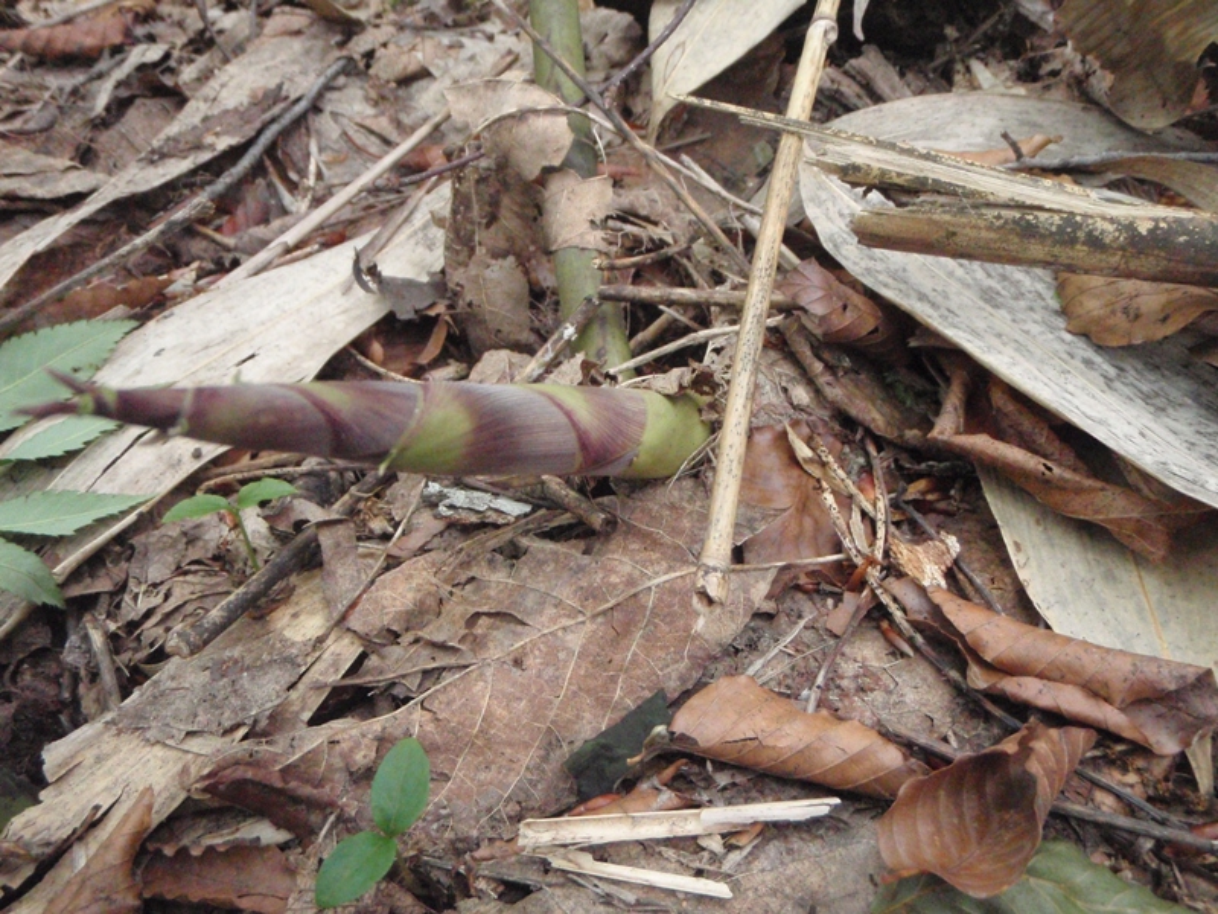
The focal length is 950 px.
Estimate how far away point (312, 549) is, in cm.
32.3
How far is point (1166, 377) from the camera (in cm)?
30.7
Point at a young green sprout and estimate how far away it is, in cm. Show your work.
Pixel: (232, 508)
Endpoints: (163, 520), (294, 494)
Apparent size = sqrt((294 - 163)**2 + (520 - 494)**2) = 134 px
True size ~ 4.2 cm
Distance = focal length * true size / apparent size = 950 * 4.2 / 134 = 29.8 cm
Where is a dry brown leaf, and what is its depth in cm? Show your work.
Pixel: (536, 658)
Endpoints: (308, 809), (705, 526)
Apparent size = sqrt((705 - 308)**2 + (809 - 526)**2) = 488 px
True size ~ 14.4 cm
Distance = focal length * true size / apparent size = 950 * 14.4 / 488 = 28.0 cm
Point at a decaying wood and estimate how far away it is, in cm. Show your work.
Pixel: (934, 169)
Endpoints: (682, 96), (1176, 215)
Apparent size = sqrt((1176 - 682)**2 + (215 - 96)**2) = 508 px
True size ~ 16.7 cm
Distance = focal length * true size / apparent size = 950 * 16.7 / 508 = 31.2 cm
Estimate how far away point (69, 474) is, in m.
0.366
